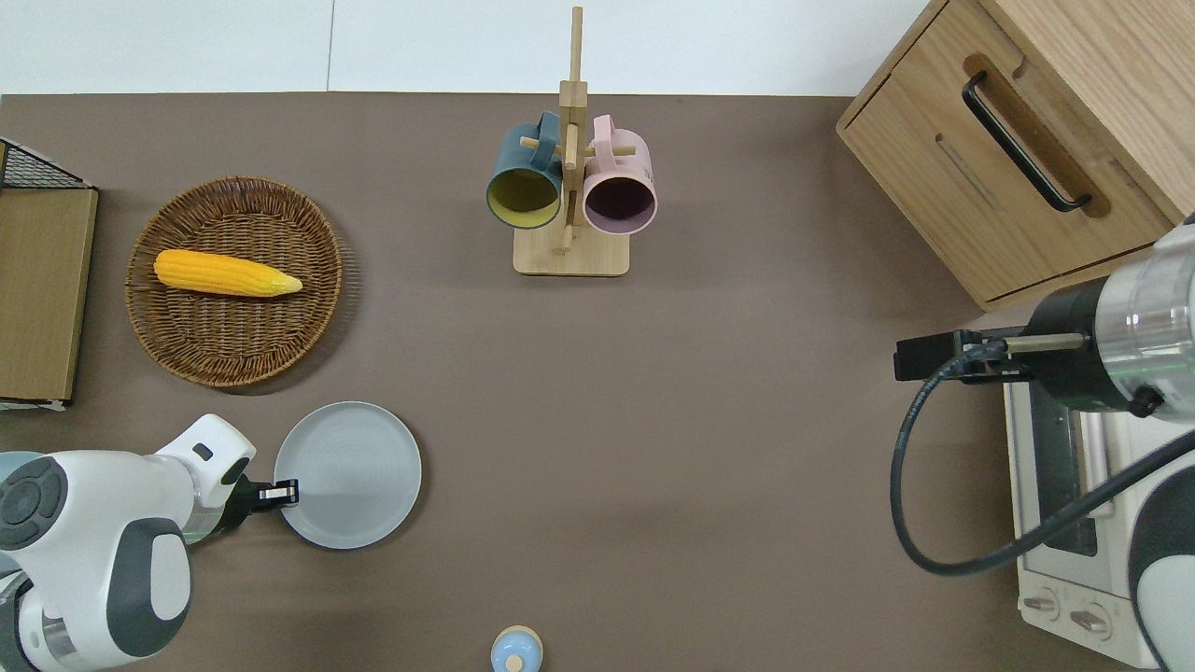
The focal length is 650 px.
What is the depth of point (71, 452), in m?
0.523
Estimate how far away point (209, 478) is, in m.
0.625
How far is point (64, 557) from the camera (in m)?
0.488
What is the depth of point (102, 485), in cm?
51.6
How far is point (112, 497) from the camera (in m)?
0.522
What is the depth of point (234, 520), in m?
0.685
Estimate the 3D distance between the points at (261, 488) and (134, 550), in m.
0.206
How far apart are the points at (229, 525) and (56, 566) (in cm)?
20.0
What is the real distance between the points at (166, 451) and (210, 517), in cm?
7.7
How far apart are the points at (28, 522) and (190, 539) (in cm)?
16.9
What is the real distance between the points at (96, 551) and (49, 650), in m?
0.077
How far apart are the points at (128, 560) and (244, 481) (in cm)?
19.0
